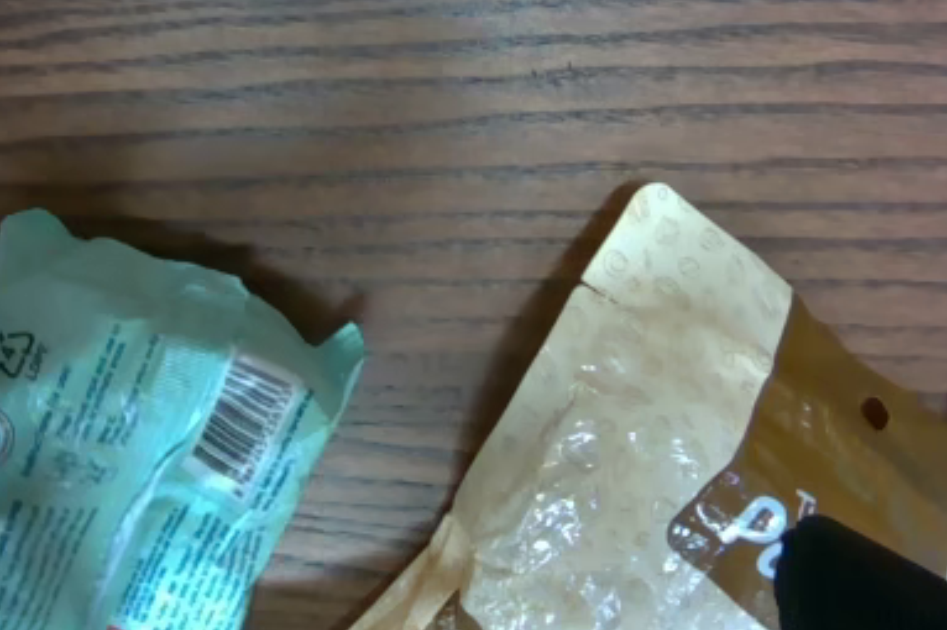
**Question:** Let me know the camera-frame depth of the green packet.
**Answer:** ~16.2 cm

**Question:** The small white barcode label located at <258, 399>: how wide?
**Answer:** ~1.4 cm

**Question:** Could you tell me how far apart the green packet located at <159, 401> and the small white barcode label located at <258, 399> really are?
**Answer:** ~2.0 cm

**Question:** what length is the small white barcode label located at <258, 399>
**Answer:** ~2.6 cm

